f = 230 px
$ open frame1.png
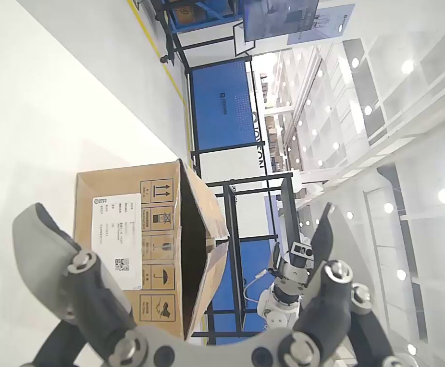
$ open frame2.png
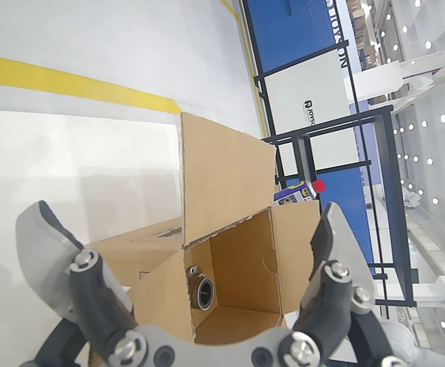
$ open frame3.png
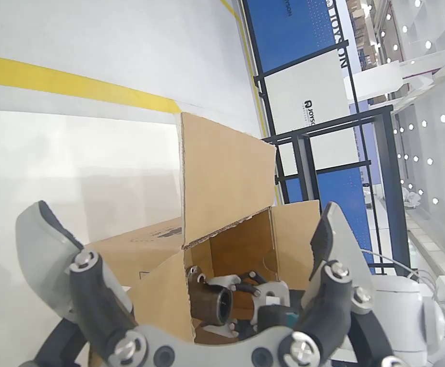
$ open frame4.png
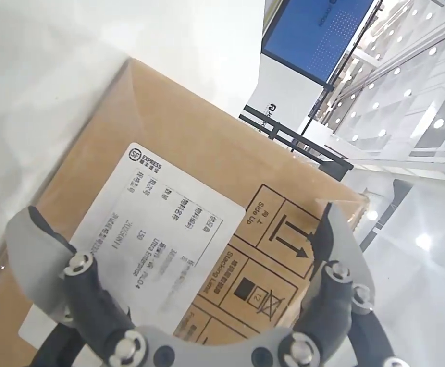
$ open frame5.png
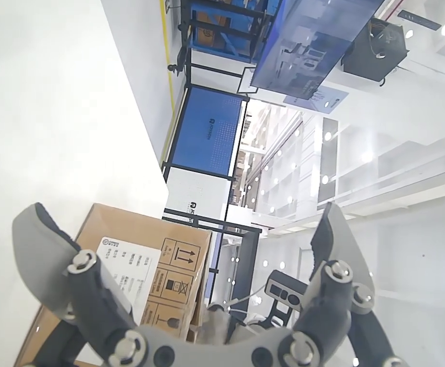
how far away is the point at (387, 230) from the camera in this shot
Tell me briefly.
Looks like 411.3 centimeters.
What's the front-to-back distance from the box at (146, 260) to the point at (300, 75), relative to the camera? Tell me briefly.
The point at (300, 75) is farther by 251.9 centimeters.
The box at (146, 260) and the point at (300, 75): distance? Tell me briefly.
Just about 304.4 centimeters.
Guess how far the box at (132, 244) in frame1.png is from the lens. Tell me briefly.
I'd say 30.0 centimeters.
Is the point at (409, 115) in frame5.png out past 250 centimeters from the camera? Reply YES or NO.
YES.
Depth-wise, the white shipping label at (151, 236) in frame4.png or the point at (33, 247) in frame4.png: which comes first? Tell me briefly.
Closer: the point at (33, 247) in frame4.png
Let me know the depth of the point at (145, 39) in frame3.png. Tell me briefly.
Its depth is about 140.0 centimeters.
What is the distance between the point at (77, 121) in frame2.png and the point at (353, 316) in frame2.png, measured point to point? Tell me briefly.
Estimated: 35.5 centimeters.
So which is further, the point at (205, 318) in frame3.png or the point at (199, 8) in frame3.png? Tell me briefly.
The point at (199, 8) in frame3.png sits farther back.
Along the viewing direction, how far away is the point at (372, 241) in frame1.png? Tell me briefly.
476.6 centimeters, roughly.
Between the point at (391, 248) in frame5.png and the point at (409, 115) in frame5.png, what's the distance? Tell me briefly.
Looks like 221.9 centimeters.
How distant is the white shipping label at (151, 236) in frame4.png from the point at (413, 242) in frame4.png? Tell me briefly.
My estimate is 498.6 centimeters.
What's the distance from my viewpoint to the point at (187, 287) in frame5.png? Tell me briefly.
The depth is 26.7 centimeters.
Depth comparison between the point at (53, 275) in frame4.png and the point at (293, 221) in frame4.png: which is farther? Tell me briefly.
The farther one is the point at (293, 221) in frame4.png.
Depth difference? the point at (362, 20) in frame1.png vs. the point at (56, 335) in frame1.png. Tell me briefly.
It's 322.1 centimeters deeper.
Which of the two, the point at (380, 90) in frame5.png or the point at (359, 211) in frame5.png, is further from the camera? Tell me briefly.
That's the point at (359, 211) in frame5.png.
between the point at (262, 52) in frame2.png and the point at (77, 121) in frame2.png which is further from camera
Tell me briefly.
The point at (262, 52) in frame2.png, it's more distant.
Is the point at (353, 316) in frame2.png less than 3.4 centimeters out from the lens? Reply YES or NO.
NO.
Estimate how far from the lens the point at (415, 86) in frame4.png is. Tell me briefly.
About 414.5 centimeters from the camera.
